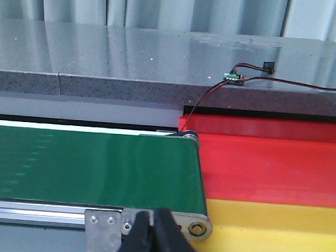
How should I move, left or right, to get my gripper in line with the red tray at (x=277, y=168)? Right
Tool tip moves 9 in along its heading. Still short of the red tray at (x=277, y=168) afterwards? Yes
